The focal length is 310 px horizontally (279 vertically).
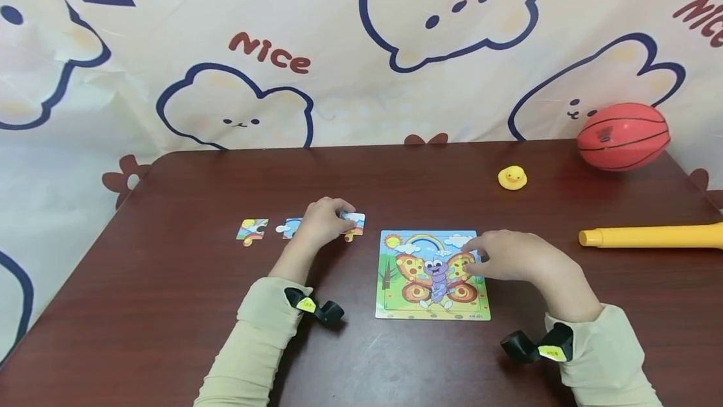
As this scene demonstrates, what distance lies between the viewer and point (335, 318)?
14.35 inches

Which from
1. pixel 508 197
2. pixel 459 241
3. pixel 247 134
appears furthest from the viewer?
pixel 247 134

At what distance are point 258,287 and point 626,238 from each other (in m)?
0.491

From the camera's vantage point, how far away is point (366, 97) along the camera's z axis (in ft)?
1.820

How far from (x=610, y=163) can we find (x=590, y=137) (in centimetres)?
5.6

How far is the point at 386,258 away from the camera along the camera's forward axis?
44.9 centimetres

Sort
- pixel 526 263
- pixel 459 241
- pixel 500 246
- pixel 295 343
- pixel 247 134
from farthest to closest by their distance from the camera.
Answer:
pixel 247 134, pixel 459 241, pixel 295 343, pixel 500 246, pixel 526 263

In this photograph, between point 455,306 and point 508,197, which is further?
point 508,197

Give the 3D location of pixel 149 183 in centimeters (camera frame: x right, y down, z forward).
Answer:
(-38.4, -4.0, 60.1)

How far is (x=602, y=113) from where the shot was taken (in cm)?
47.4

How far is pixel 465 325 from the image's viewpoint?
37.7 cm

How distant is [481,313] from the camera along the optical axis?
15.04 inches

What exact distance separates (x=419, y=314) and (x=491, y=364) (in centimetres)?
10.2

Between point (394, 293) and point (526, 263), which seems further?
point (394, 293)

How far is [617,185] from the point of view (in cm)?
52.2

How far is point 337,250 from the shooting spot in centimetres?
47.4

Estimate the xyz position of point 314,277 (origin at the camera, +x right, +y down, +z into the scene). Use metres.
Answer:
(-0.067, 0.118, 0.452)

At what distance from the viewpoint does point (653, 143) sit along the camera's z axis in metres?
0.439

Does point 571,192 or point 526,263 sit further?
point 571,192

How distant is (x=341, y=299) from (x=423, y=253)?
0.137 m

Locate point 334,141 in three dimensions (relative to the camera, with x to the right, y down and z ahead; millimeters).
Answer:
(-54, -138, 629)

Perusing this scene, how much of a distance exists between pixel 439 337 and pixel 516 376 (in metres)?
0.095

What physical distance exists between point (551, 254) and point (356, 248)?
0.877 feet
